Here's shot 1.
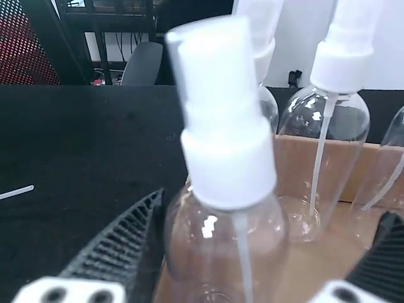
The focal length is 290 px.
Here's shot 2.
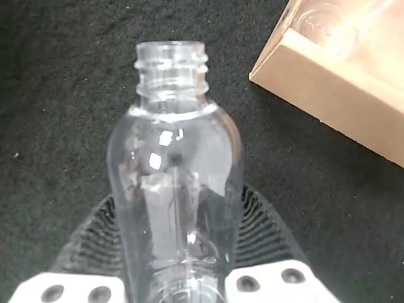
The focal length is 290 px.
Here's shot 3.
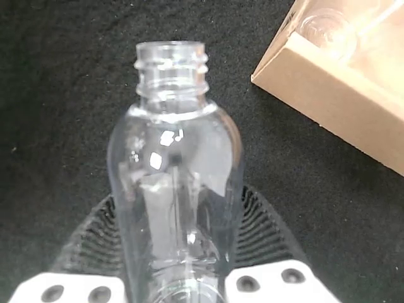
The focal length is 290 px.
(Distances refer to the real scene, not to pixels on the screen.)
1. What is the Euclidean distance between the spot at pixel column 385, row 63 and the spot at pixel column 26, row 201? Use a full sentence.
Between the spot at pixel column 385, row 63 and the spot at pixel column 26, row 201, the distance is 9.2 inches.
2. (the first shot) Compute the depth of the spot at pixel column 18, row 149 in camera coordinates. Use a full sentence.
Measured from the camera, the spot at pixel column 18, row 149 is 9.8 inches away.
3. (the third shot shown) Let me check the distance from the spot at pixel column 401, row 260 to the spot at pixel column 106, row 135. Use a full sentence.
Taking depth into account, the spot at pixel column 401, row 260 and the spot at pixel column 106, row 135 are 7.9 inches apart.
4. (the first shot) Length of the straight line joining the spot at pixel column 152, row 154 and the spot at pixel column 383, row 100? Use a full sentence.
Measured in 3D, the distance from the spot at pixel column 152, row 154 to the spot at pixel column 383, row 100 is 9.5 inches.
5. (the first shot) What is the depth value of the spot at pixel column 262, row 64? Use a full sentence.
The distance between the lens and the spot at pixel column 262, row 64 is 4.8 inches.
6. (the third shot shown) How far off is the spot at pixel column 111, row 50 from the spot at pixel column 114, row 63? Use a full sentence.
In the real scene, the spot at pixel column 114, row 63 and the spot at pixel column 111, row 50 are separated by 0.3 inches, point to point.
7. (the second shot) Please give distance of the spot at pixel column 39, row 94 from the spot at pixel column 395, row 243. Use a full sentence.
The spot at pixel column 39, row 94 and the spot at pixel column 395, row 243 sit about 9.1 inches from each other.
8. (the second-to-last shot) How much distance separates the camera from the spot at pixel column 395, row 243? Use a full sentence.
The camera is separated from the spot at pixel column 395, row 243 by 7.0 inches.
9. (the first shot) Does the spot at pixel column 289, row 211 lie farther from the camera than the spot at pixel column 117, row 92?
No.
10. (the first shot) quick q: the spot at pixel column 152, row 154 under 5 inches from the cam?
No.
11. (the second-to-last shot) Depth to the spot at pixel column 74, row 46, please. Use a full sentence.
The camera sees the spot at pixel column 74, row 46 at a depth of 6.6 inches.
